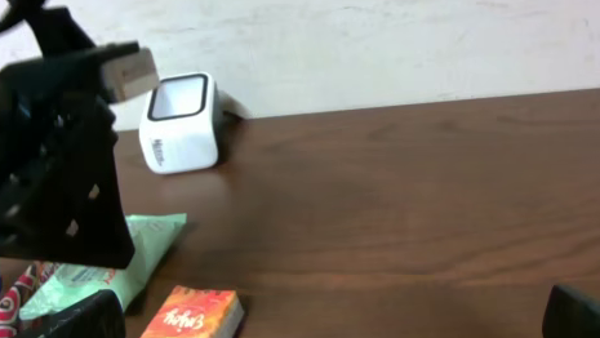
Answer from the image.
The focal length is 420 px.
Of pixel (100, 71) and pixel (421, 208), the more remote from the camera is pixel (421, 208).
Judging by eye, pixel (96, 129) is 18.7 cm from the camera.
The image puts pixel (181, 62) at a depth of 60.2 cm.
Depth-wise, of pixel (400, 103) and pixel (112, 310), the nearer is pixel (112, 310).
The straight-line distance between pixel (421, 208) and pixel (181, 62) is 40.0 cm.
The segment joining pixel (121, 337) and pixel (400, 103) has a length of 54.6 cm.
